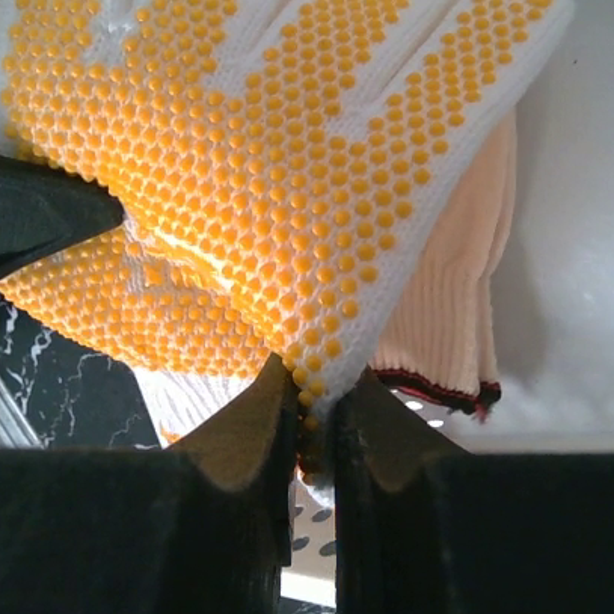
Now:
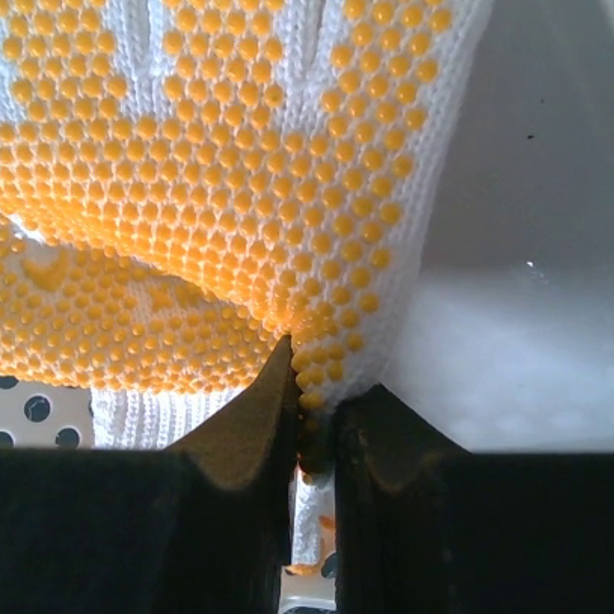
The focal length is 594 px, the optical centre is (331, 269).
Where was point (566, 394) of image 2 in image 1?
hidden
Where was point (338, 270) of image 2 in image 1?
moved
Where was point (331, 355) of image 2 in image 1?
moved
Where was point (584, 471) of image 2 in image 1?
on the gripper
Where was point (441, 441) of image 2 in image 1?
on the gripper
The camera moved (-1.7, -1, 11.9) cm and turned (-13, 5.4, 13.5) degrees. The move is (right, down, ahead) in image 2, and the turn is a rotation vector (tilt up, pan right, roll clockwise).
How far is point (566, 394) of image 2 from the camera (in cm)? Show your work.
Same point in image 1: hidden, so can't triangulate
Estimated depth ≈ 14.8 cm
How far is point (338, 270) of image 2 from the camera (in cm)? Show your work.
Same point in image 1: it moved, so can't triangulate
Estimated depth ≈ 9.7 cm
